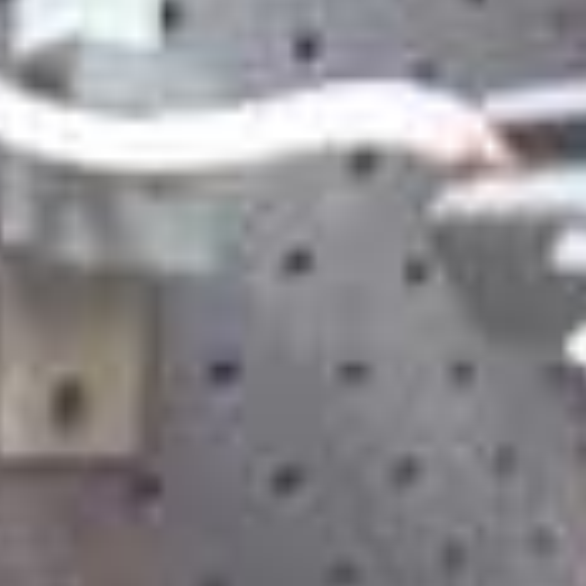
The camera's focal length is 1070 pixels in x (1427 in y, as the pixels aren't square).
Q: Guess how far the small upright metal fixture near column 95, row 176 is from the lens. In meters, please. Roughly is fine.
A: 0.16 m
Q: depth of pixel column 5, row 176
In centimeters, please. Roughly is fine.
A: 18 cm
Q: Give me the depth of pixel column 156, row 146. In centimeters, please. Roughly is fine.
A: 15 cm
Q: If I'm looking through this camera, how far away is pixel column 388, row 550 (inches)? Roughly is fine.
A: 9 in
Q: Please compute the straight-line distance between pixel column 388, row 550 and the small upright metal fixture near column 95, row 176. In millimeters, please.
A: 112 mm
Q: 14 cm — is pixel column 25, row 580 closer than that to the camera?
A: No
